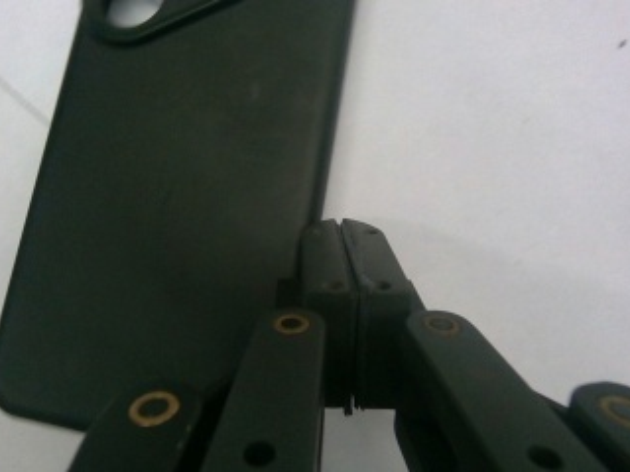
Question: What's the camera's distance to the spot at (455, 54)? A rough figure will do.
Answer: 12 cm

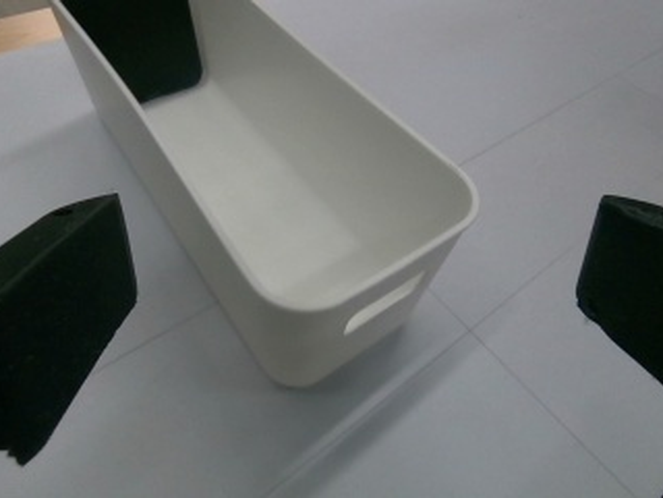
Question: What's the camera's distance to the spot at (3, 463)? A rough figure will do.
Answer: 19 cm

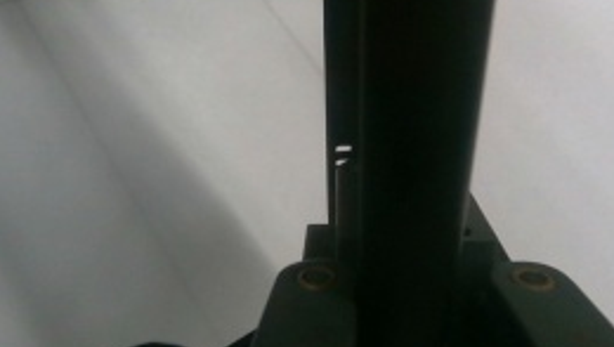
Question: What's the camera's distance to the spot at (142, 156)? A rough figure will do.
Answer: 19 cm

